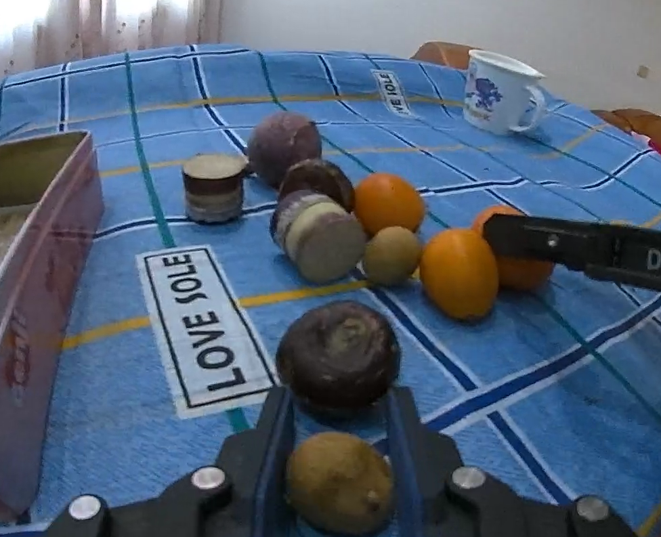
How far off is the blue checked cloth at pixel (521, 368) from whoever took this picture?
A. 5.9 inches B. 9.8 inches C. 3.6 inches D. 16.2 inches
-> A.
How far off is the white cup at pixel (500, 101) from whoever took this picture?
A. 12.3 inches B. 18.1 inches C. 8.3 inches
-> B.
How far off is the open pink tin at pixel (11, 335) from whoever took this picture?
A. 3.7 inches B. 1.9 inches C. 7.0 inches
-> A.
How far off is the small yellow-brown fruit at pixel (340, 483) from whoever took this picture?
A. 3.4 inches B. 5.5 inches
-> A.
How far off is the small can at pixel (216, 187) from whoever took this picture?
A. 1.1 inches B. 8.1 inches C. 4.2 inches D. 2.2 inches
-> B.
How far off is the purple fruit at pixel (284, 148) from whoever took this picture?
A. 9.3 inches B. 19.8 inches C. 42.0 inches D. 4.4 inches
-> A.
